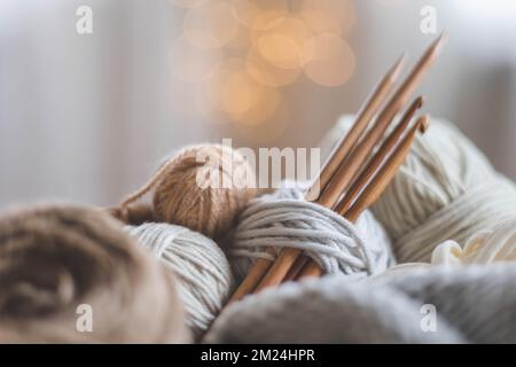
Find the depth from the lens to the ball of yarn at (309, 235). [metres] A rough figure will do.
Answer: 0.49m
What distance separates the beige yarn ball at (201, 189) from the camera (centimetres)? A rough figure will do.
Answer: 52cm
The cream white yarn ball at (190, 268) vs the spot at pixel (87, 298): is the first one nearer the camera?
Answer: no
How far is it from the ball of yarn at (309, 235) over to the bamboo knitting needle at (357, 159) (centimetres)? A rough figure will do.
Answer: 6cm
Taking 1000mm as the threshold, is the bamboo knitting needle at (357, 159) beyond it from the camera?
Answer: no
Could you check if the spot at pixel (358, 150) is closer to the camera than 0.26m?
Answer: no
